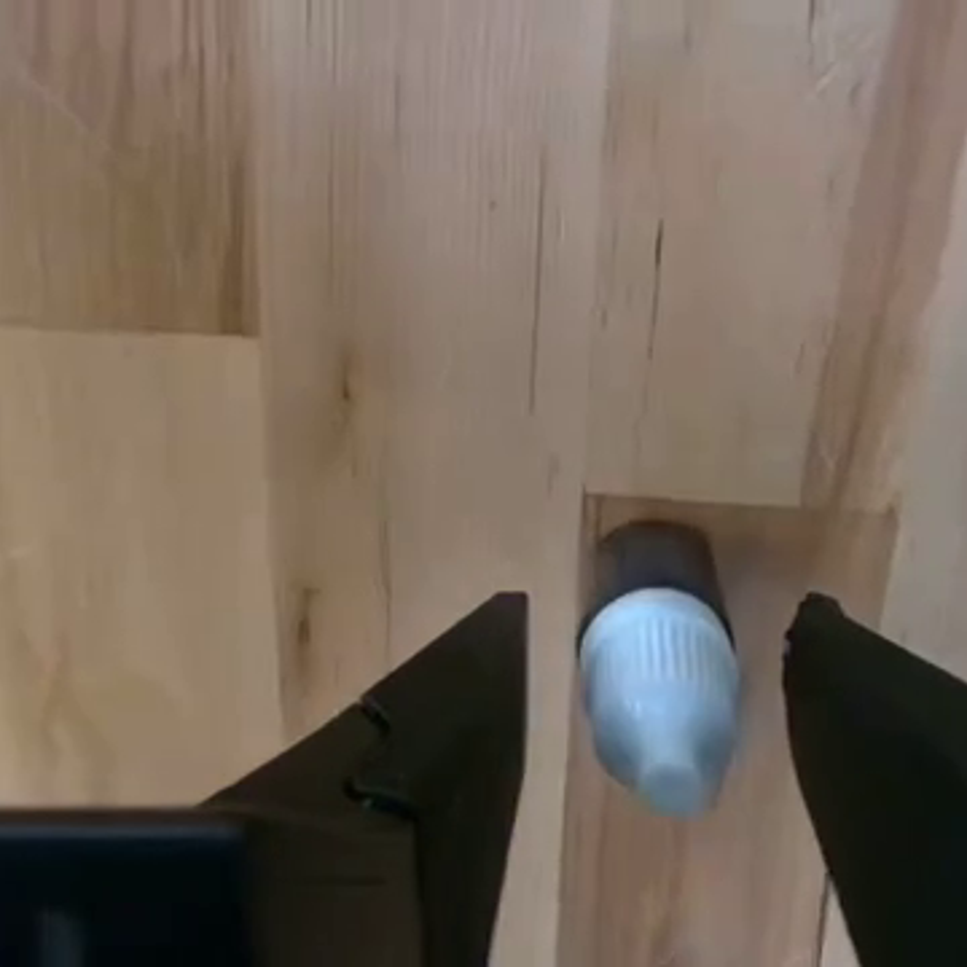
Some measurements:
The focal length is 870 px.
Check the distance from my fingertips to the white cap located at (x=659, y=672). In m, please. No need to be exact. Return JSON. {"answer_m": 0.02}
